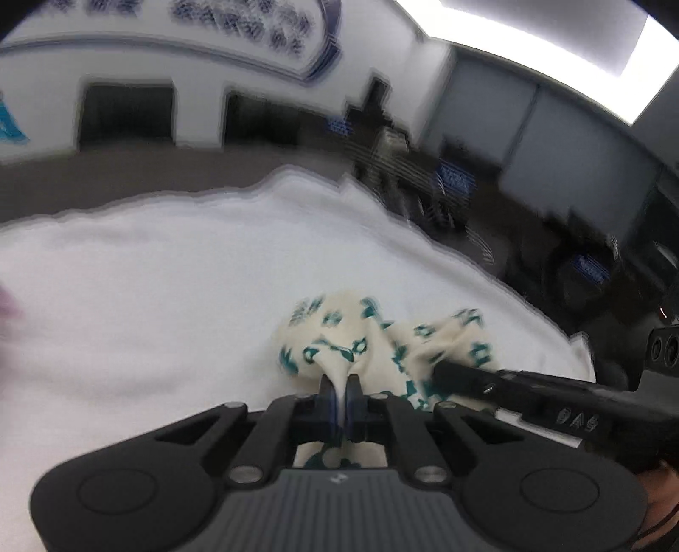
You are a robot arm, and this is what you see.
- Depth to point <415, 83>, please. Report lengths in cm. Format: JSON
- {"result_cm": 335.0}
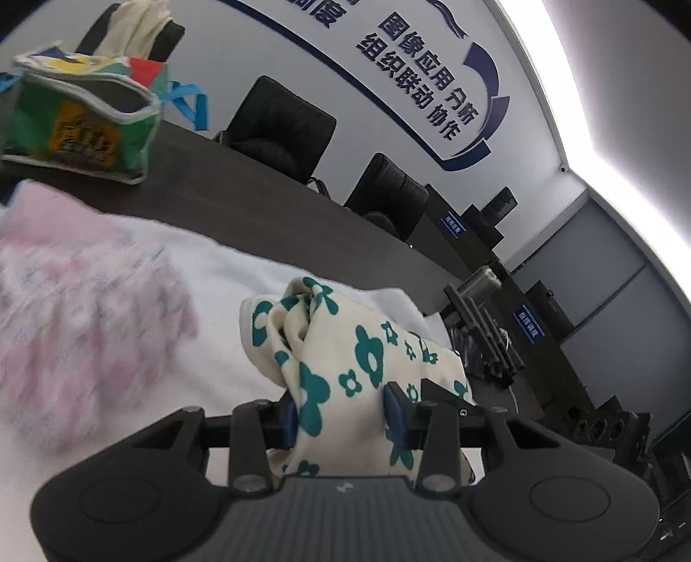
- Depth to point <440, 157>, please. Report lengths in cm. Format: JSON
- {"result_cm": 283.3}
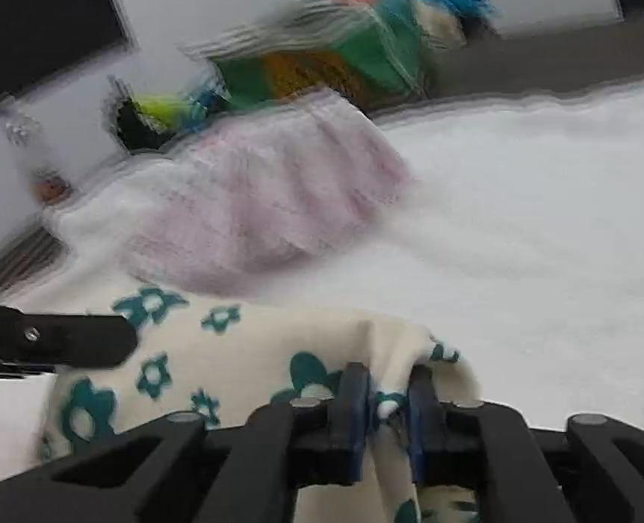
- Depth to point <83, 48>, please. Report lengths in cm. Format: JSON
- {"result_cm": 231.4}
